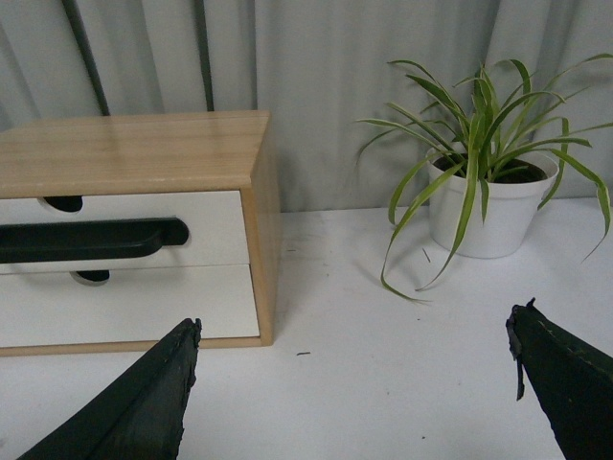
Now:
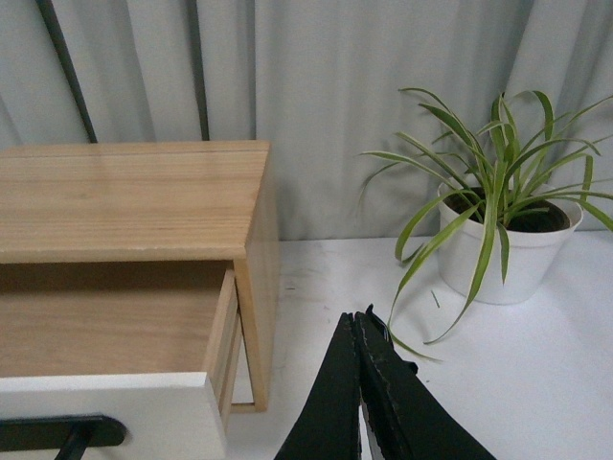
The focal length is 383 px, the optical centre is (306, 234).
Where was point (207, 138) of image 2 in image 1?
[212, 110]
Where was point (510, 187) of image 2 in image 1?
[493, 150]
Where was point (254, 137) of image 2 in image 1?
[255, 108]
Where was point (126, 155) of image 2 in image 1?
[140, 124]
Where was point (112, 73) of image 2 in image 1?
[125, 51]
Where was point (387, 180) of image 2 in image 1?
[380, 150]
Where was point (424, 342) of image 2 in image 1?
[415, 289]
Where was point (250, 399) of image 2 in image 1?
[256, 331]
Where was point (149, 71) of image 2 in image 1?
[159, 48]
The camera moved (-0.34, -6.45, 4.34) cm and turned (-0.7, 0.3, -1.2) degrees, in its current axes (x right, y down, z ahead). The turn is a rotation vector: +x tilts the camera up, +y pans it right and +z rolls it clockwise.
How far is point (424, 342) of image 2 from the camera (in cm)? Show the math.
In image 1: (415, 289)
Lens distortion: small
With the camera's turn undone = (415, 289) rotated by (0.7, -0.3, 1.2) degrees = (412, 286)
Disparity in y = 286 - 342 = -56 px
Pixels from centre = 286 - 234 = 52 px
Depth = (focal length × move down - pixels from centre × move ahead) / disparity = (383 × (-6.45) - 52 × 4.34) / (-56) = (-2470.35 - 225.68) / (-56) = -2696.03 / (-56) = 48.1 cm
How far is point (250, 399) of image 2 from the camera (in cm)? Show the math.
In image 1: (256, 331)
Lens distortion: small
With the camera's turn undone = (256, 331) rotated by (0.7, -0.3, 1.2) degrees = (252, 325)
Disparity in y = 325 - 399 = -74 px
Pixels from centre = 325 - 234 = 91 px
Depth = (focal length × move down - pixels from centre × move ahead) / disparity = (383 × (-6.45) - 91 × 4.34) / (-74) = (-2470.35 - 394.94) / (-74) = -2865.29 / (-74) = 38.7 cm
